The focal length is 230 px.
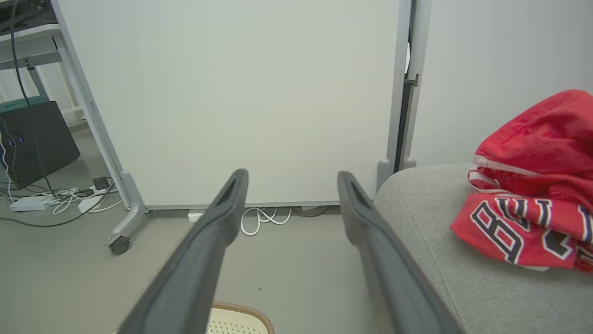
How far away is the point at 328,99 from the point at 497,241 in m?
0.542

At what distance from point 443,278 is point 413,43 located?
0.590 metres

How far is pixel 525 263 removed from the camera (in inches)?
8.26

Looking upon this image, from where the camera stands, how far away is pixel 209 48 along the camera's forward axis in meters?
0.639

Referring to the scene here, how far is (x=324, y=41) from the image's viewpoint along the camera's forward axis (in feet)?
1.995

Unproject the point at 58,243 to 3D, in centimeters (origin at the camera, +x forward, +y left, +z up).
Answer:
(87.4, 95.2, -31.7)

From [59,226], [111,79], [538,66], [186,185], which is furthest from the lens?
[59,226]

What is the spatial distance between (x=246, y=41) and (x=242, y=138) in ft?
0.949

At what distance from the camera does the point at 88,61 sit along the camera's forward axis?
0.683 m

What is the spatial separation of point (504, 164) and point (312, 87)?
507 mm

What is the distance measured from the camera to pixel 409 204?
1.254 feet

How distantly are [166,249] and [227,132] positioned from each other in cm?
47.0

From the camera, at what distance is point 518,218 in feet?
0.729

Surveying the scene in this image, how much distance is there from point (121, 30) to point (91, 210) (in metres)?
0.896

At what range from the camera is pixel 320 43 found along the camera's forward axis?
61.2 cm

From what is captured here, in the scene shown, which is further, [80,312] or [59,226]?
[59,226]

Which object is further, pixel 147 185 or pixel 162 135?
pixel 147 185

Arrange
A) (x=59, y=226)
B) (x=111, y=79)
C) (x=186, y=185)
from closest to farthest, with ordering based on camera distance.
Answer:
(x=111, y=79)
(x=186, y=185)
(x=59, y=226)

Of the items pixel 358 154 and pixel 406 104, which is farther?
pixel 358 154

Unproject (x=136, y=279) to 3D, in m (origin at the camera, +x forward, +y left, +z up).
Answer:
(0.693, 0.492, -0.358)

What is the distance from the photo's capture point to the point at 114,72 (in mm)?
691

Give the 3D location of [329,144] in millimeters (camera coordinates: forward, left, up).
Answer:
(739, -115, 70)

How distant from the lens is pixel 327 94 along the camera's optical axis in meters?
0.670
